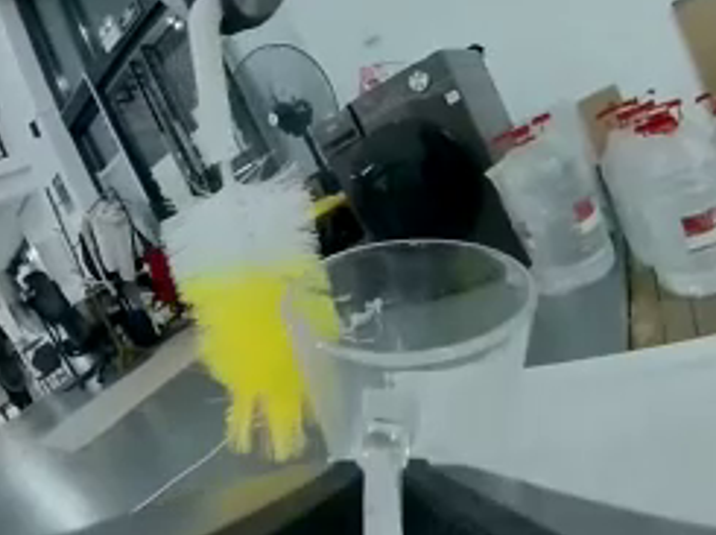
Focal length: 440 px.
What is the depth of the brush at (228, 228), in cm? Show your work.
Real size ~ 5.4 cm
Opposite edges: (166, 249), (311, 202)
Apparent size = sqrt((311 - 166)**2 + (249 - 202)**2) = 152 px
Distance from the camera = focal length * real size / apparent size = 440 * 5.4 / 152 = 15.6 cm
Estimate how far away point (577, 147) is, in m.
1.289
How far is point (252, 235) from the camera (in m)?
0.150
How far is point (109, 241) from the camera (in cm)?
378.9
